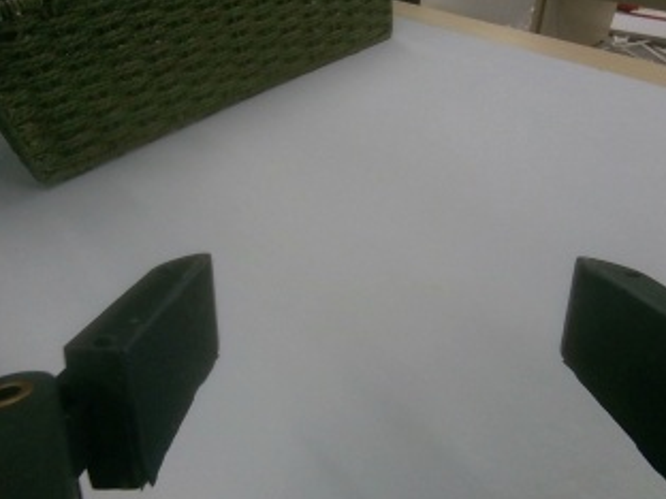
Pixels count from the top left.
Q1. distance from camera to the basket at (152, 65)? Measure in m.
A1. It's roughly 0.359 m from the lens.

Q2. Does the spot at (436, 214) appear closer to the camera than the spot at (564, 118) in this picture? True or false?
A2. true

